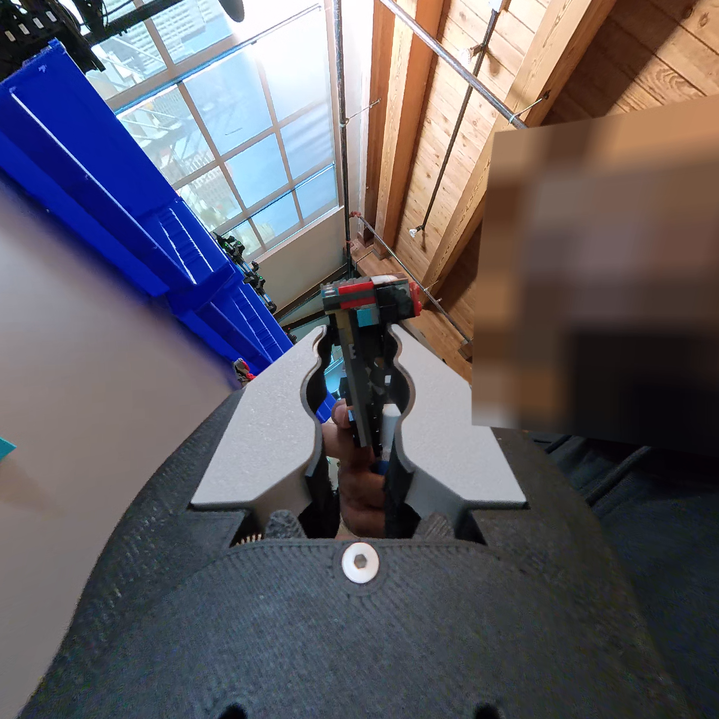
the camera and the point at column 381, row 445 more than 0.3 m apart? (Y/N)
N.
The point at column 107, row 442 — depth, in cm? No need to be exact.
16 cm.
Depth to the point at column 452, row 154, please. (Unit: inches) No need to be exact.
126 in.
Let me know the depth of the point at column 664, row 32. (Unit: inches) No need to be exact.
63 in.
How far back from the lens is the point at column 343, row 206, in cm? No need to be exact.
470 cm.
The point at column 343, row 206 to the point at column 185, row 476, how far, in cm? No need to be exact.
523 cm.
